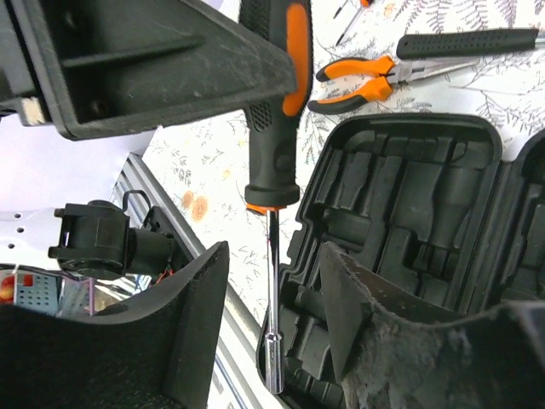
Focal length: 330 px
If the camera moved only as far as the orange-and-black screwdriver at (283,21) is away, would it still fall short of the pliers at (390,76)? Yes.
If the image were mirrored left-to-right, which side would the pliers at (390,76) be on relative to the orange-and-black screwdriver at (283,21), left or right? Left.
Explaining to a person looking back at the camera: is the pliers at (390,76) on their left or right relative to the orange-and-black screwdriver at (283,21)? Left.
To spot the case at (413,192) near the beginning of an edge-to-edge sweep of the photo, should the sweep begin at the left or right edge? Right.
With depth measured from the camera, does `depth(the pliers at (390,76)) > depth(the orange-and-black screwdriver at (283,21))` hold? Yes.
